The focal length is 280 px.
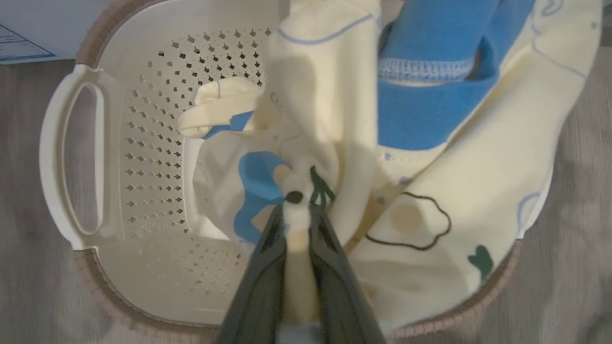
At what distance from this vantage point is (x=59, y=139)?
0.175 m

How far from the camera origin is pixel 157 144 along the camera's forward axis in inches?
10.59

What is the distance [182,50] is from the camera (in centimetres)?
24.0

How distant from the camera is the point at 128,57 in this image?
0.215 meters

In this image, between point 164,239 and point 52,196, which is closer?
point 52,196

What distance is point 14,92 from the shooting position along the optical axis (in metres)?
0.324

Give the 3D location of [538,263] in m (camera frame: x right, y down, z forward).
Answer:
(0.317, 0.124, 0.371)

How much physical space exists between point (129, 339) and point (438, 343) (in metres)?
0.379

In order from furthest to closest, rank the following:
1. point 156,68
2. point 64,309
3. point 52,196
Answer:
point 64,309
point 156,68
point 52,196

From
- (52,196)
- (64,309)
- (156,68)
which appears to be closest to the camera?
(52,196)

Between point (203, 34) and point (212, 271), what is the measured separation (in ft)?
0.681

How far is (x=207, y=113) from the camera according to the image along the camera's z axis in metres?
0.280

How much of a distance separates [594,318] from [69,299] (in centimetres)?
69.9

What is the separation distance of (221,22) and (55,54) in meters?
0.210

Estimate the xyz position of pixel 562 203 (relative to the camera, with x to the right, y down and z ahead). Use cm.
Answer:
(35.9, 4.4, 38.1)

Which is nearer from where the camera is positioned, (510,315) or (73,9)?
(73,9)

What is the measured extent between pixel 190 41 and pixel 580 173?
1.734ft

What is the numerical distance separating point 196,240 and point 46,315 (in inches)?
8.66

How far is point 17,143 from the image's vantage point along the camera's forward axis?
1.053ft

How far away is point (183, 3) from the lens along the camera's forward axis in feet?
0.648

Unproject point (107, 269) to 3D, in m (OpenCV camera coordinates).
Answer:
(-0.139, 0.069, 0.187)

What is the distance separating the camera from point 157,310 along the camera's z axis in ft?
0.600

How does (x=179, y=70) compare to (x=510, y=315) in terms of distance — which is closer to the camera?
(x=179, y=70)
